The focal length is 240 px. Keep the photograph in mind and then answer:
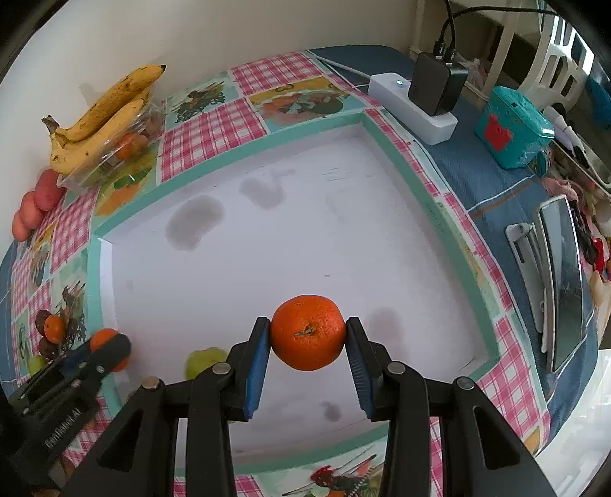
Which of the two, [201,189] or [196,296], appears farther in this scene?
[201,189]

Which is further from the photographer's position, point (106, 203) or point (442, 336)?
point (106, 203)

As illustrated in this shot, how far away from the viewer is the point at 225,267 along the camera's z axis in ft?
0.570

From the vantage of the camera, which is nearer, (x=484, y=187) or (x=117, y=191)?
(x=484, y=187)

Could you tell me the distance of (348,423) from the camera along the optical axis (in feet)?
0.423

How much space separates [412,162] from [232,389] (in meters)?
0.227

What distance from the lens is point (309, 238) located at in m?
0.177

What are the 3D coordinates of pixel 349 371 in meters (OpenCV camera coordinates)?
(0.030, 0.082, 0.142)

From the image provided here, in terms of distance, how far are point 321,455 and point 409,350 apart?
0.097 metres

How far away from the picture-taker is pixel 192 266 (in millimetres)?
176

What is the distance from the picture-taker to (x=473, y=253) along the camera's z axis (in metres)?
0.168

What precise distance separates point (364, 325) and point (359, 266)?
4.2 centimetres

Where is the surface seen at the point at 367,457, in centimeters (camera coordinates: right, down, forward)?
(4.5, 14.8, 11.7)

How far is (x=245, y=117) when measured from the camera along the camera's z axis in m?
0.240

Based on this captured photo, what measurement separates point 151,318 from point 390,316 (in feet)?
0.617

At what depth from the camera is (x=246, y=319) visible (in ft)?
0.522

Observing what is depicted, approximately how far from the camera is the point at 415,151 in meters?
0.205

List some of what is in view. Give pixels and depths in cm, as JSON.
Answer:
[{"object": "tray", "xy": [228, 159], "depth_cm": 19.2}, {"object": "power strip", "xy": [413, 109], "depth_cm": 20.6}]
